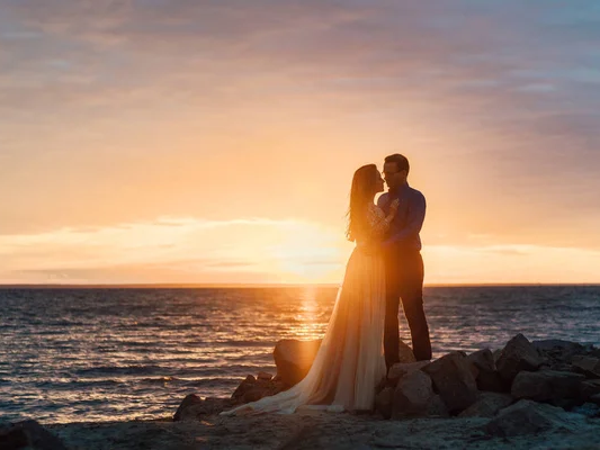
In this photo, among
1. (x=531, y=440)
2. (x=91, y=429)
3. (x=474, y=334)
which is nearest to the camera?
(x=531, y=440)

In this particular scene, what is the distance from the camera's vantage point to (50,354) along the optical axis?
3889 centimetres

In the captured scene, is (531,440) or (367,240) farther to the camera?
(367,240)

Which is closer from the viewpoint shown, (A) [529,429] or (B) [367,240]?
(A) [529,429]

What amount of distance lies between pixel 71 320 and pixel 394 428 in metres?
69.9

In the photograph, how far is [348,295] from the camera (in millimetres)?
11332

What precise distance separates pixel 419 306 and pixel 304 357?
3112 millimetres

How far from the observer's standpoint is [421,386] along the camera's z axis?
10147 mm

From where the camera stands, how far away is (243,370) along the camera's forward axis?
97.1 feet

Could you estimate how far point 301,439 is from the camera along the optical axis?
8203 mm

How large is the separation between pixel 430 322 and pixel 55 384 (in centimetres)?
4437

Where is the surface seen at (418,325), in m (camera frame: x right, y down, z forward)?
(1.88, 1.60, 11.45)

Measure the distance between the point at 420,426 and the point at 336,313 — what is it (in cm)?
288

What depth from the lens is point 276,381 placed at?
14448 millimetres

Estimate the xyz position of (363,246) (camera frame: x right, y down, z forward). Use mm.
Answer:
(983, 342, 11229)

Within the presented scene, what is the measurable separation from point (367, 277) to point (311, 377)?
181cm

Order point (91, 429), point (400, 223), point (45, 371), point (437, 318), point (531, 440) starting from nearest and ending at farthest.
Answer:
point (531, 440)
point (91, 429)
point (400, 223)
point (45, 371)
point (437, 318)

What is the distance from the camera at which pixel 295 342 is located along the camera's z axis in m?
14.0

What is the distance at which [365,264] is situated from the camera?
36.9 feet

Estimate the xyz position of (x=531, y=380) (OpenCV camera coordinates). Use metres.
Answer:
(3.28, 2.21, 10.19)

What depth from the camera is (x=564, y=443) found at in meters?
7.41

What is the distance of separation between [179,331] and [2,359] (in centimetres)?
2088

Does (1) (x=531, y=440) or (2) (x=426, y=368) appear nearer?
(1) (x=531, y=440)
